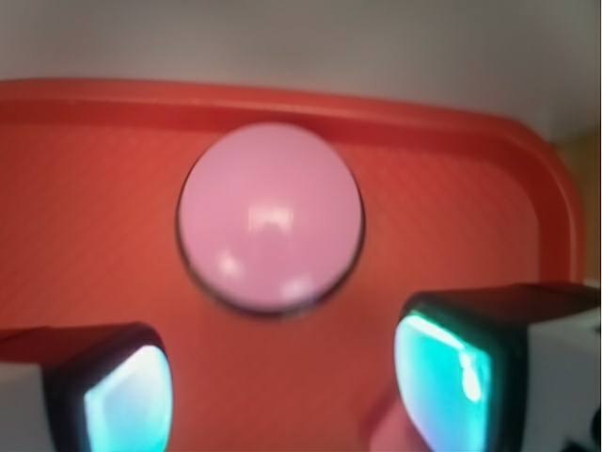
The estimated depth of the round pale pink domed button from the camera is 11.8 cm.
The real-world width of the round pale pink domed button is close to 7.3 cm.
